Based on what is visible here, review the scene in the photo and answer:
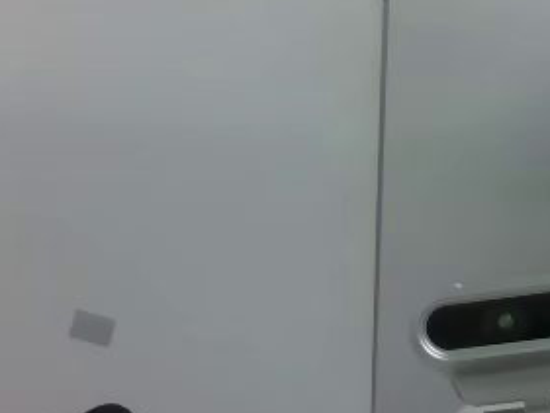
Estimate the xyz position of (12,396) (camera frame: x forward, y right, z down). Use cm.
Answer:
(87.8, -19.1, 13.8)

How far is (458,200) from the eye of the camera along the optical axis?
147.5 cm

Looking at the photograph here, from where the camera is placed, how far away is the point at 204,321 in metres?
0.891

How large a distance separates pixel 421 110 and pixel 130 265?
27.13 inches

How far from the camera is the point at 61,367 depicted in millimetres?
882

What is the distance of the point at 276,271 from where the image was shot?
0.896 m

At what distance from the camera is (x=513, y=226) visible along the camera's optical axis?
1470 mm

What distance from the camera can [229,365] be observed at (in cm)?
89.2

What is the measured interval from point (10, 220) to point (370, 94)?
0.285 meters

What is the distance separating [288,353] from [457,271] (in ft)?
1.994

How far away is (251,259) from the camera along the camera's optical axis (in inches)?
35.22

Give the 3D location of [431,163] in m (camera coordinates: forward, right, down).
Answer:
(1.482, 0.195, -0.054)

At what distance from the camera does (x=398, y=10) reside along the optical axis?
4.942ft

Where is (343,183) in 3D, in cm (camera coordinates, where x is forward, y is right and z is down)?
(90.2, 5.2, -1.8)

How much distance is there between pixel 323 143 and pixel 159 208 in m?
0.133

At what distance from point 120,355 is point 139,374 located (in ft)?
0.067

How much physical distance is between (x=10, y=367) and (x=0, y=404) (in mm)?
27

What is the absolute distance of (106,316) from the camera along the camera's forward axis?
88.5 centimetres
